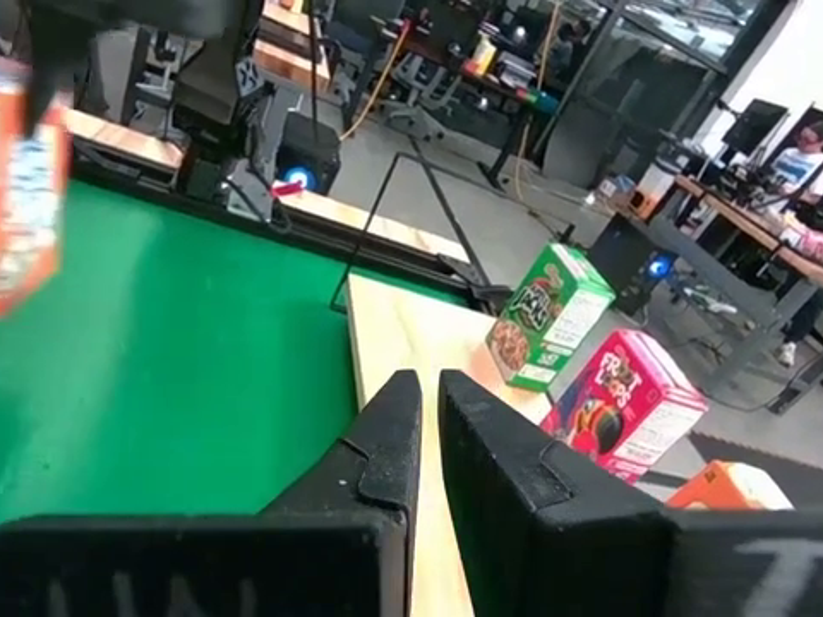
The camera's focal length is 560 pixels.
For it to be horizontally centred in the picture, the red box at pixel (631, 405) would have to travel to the left.
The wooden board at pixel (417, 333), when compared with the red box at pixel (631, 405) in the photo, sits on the left.
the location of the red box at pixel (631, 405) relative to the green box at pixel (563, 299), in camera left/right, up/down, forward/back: 17 mm to the right, 74 mm down and 96 mm back
